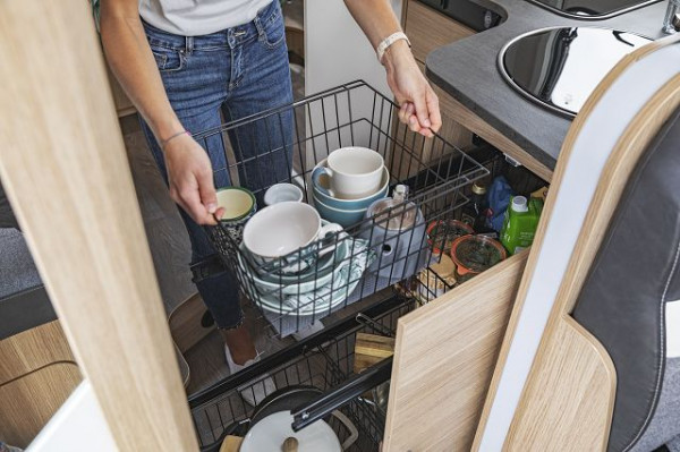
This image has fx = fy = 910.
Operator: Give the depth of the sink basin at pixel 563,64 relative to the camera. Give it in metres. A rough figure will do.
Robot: 1.78 m.
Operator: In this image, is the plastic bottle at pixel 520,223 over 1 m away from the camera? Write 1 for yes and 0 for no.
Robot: 1
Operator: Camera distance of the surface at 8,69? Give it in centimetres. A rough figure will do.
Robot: 84 cm.
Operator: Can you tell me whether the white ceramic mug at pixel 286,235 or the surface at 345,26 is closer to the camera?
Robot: The white ceramic mug at pixel 286,235.
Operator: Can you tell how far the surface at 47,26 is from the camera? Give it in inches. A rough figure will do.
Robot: 33 in.
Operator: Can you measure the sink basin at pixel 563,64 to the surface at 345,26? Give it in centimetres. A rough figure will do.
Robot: 85 cm.
